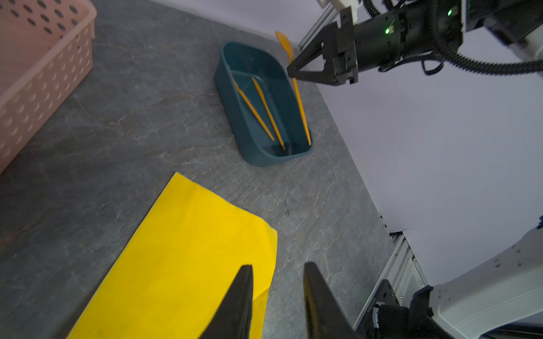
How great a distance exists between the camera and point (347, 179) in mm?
569

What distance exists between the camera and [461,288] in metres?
0.295

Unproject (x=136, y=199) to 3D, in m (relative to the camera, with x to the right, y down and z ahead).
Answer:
(-0.179, 0.039, 0.245)

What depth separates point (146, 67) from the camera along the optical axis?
0.320 m

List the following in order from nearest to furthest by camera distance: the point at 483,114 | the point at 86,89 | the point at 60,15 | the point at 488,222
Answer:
1. the point at 60,15
2. the point at 86,89
3. the point at 483,114
4. the point at 488,222

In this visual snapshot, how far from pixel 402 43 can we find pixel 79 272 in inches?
16.89

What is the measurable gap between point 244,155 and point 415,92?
1.699 feet

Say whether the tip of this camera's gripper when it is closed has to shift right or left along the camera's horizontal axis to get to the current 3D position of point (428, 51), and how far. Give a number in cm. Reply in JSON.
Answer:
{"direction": "right", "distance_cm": 18.7}

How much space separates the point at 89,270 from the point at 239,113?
265 mm

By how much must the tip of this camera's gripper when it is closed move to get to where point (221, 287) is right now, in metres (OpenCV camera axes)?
(-0.072, 0.105, 0.169)

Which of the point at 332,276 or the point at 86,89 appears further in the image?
the point at 332,276

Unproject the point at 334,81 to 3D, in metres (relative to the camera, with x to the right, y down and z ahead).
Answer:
(0.086, -0.114, 0.274)

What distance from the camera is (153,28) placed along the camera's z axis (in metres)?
0.357

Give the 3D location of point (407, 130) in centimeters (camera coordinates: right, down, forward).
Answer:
(39.2, -10.1, 56.6)

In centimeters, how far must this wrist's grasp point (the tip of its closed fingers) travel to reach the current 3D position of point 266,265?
23.6

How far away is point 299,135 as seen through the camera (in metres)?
0.437

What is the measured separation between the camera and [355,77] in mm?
278

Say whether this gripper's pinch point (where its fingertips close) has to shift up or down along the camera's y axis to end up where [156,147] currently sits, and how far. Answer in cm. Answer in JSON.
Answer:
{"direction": "up", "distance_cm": 7.8}

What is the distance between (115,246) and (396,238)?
2.439 feet

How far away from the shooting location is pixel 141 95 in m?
0.298

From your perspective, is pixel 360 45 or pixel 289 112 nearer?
pixel 360 45

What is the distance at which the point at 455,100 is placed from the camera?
1.600ft

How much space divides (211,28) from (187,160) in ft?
1.089

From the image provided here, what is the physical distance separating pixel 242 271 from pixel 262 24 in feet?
2.196

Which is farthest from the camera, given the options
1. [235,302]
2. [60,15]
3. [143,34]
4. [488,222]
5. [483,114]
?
[488,222]

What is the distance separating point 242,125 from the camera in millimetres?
331

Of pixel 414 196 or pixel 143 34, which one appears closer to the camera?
pixel 143 34
